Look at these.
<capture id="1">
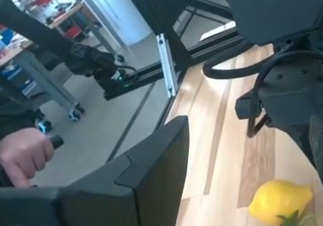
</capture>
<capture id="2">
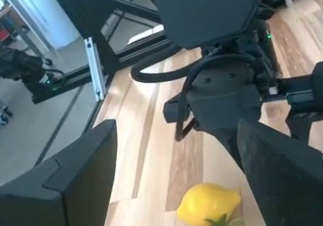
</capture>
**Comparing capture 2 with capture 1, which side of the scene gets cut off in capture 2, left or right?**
Left.

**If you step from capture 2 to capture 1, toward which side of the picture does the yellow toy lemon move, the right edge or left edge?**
Right edge.

